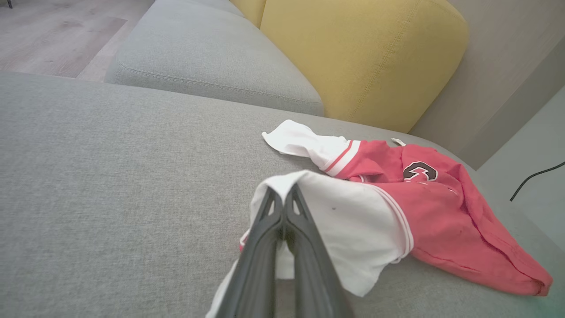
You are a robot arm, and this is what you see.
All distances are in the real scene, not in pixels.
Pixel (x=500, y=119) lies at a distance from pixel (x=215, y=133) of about 31.1 inches.
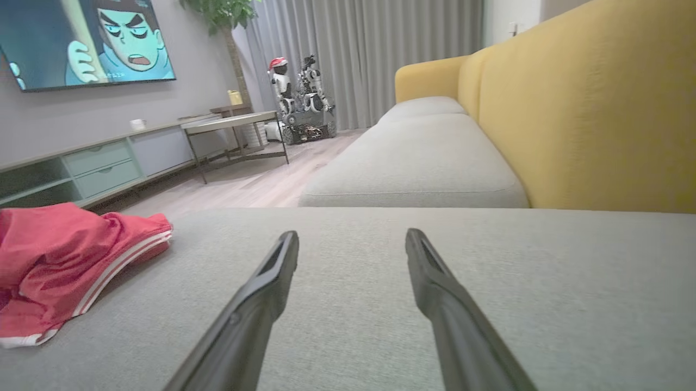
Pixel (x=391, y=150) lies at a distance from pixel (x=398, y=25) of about 124.0 inches.
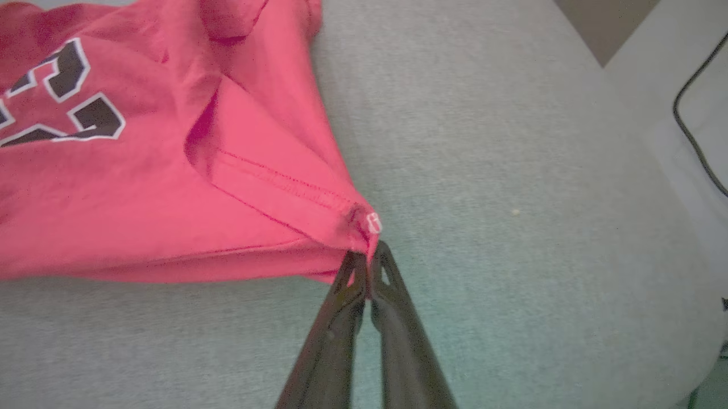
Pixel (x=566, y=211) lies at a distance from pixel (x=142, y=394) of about 10.5 inches.
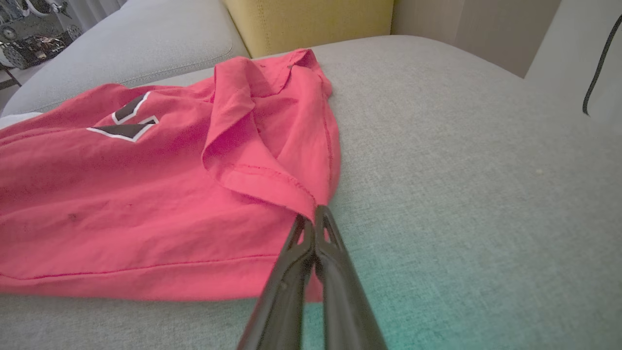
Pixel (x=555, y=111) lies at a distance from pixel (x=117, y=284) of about 13.8 inches.
